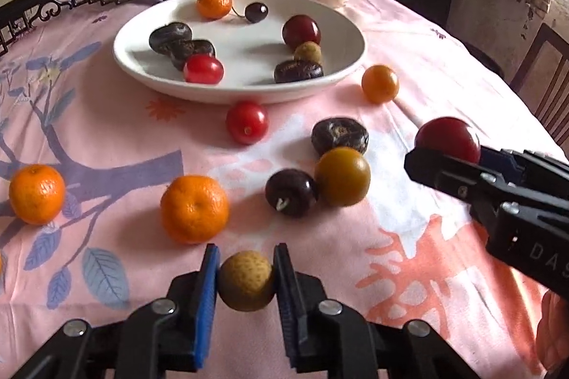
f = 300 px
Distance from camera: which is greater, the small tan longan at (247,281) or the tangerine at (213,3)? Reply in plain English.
Of the pair the small tan longan at (247,281) and the tangerine at (213,3), the one farther out is the tangerine.
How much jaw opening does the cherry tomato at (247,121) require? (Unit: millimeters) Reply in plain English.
The width of the cherry tomato at (247,121) is 29 mm.
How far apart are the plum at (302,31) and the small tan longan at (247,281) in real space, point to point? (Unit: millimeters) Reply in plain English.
The small tan longan at (247,281) lies at a distance from the plum at (302,31) of about 248 mm.
